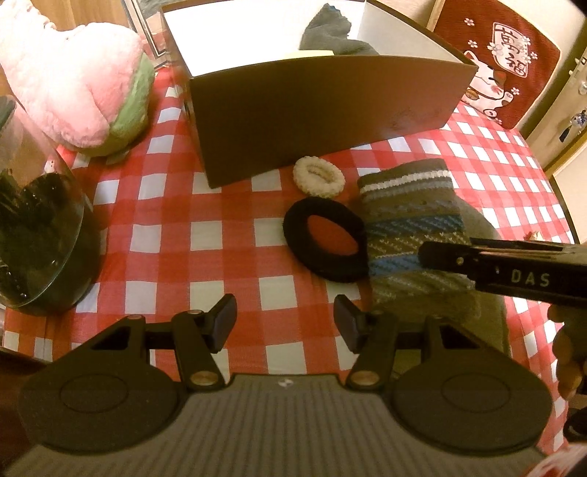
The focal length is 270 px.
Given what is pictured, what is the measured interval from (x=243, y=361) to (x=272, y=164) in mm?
176

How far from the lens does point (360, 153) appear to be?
0.948 ft

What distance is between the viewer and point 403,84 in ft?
0.730

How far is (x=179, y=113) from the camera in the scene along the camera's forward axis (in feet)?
0.957

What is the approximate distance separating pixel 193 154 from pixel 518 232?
1.351 ft

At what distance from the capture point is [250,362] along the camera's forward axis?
184 millimetres

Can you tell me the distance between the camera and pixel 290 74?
171 mm

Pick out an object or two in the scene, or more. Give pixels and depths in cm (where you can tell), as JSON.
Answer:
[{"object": "brown box", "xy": [323, 106], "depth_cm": 21.4}, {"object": "black scrunchie", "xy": [325, 239], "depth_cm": 23.3}, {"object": "glass jar", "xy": [33, 219]}, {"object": "pink plush toy", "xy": [73, 87], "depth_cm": 15.0}, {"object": "grey sock", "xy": [330, 35], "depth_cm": 33.5}, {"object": "cream scrunchie", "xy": [318, 175], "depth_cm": 25.8}]

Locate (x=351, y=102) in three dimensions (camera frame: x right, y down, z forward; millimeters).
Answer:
(60, -118, 222)

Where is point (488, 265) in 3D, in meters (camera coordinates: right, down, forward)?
(0.112, 0.018, 0.119)

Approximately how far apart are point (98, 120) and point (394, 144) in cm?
31.6

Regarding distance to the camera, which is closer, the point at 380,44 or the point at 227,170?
the point at 227,170

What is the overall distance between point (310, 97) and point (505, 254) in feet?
0.582

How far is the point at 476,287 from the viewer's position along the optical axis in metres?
0.130

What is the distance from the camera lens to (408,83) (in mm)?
223

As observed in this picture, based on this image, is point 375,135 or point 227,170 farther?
point 375,135

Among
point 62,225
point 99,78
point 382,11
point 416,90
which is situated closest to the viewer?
point 62,225

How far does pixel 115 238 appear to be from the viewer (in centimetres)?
21.6
